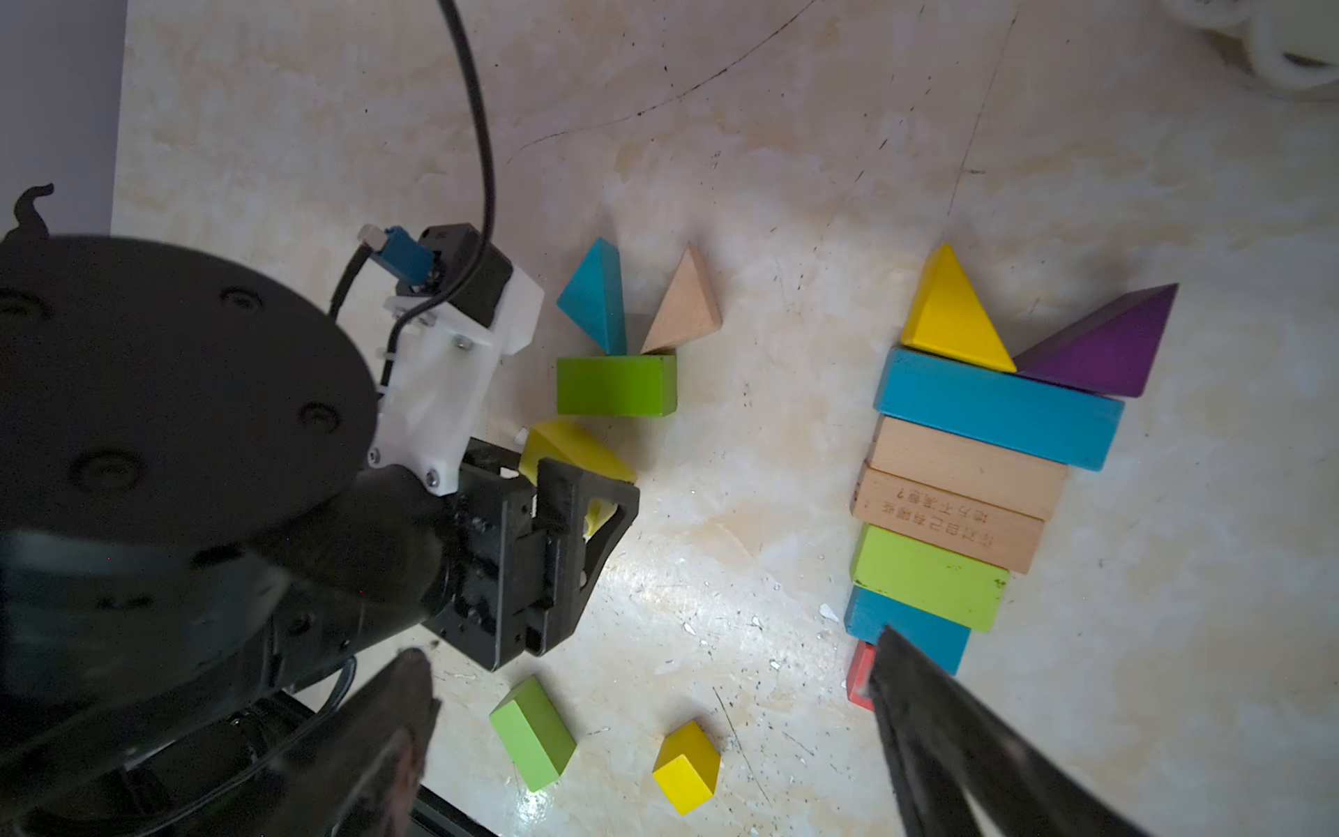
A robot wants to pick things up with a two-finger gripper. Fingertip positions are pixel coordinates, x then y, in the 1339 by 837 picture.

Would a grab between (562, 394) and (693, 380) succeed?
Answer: Yes

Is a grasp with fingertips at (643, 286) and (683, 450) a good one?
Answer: Yes

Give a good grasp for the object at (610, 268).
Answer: [[576, 337], [730, 338]]

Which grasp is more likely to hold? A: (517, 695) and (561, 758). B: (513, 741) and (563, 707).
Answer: B

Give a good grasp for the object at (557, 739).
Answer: [[501, 679], [577, 771]]

